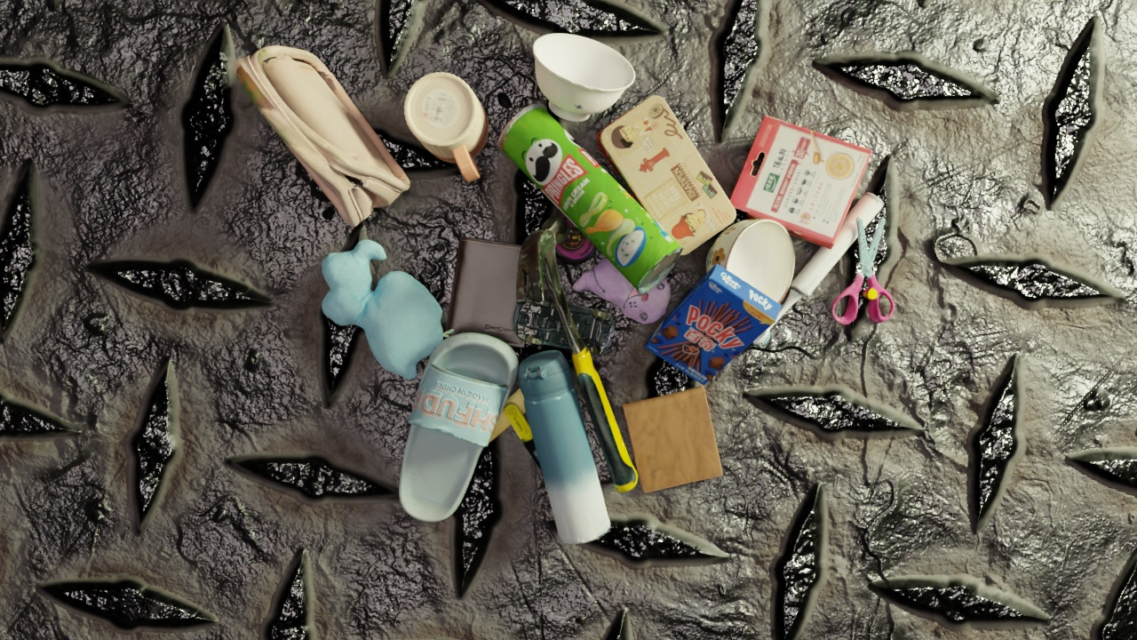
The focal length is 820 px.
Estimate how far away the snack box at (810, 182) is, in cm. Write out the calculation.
Edges: (746, 158), (853, 201)
Actual size ~ 13.3 cm
Apparent size = sqrt((853 - 746)**2 + (201 - 158)**2) = 115 px
Distance from the camera = focal length * actual size / apparent size = 820 * 13.3 / 115 = 94.8 cm
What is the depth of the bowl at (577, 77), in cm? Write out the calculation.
Edges: (535, 77), (635, 77)
Actual size ~ 11.3 cm
Apparent size = 635 - 535 = 100 px
Distance from the camera = focal length * actual size / apparent size = 820 * 11.3 / 100 = 92.7 cm
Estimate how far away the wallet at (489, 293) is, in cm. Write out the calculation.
Edges: (511, 244), (512, 346)
Actual size ~ 12.1 cm
Apparent size = sqrt((512 - 511)**2 + (346 - 244)**2) = 102 px
Distance from the camera = focal length * actual size / apparent size = 820 * 12.1 / 102 = 97.3 cm
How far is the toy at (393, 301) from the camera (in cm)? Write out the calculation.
Edges: (325, 256), (433, 352)
Actual size ~ 16.8 cm
Apparent size = sqrt((433 - 325)**2 + (352 - 256)**2) = 144 px
Distance from the camera = focal length * actual size / apparent size = 820 * 16.8 / 144 = 95.7 cm
